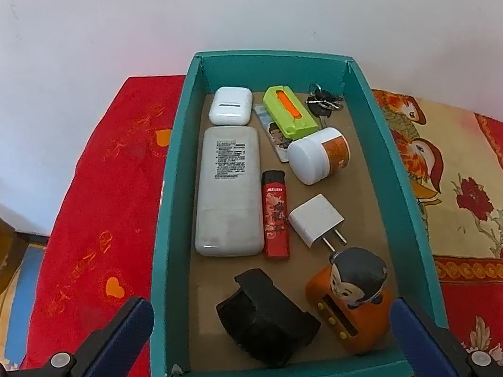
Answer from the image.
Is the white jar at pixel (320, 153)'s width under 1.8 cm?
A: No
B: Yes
A
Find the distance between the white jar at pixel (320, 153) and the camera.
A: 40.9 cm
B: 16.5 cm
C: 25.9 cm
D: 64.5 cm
C
